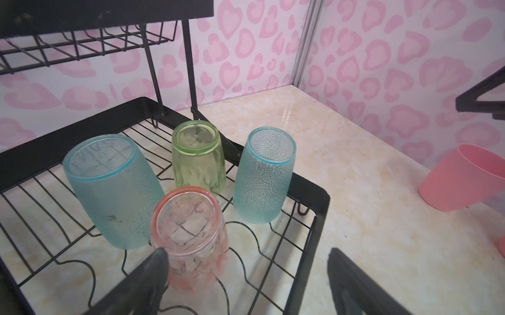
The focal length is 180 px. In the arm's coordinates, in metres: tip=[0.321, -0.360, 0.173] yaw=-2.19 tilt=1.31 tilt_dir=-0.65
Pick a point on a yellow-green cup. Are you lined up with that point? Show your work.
Yellow-green cup: at (198, 163)
Going straight down, the gripper lands at: (230, 314)
Offset right in the picture ≈ -0.054 m
Offset up in the picture ≈ 0.125 m
Picture right, in the arm's axes = (cos(yaw), sin(yaw)) = (cos(-2.19), sin(-2.19)) = (-0.580, -0.814)
Picture up, in the arm's axes = (-sin(yaw), cos(yaw)) = (0.814, -0.580)
Move = offset right × picture right + offset up × picture up = -0.054 × (-0.580, -0.814) + 0.125 × (0.814, -0.580) = (0.133, -0.029) m
Goal = tip + move = (0.321, -0.360) + (0.133, -0.029) = (0.454, -0.389) m
Distance to move = √(0.133² + (-0.029)²) = 0.136 m
Lined up (within 0.02 m)? 0.136 ≥ 0.02, so no
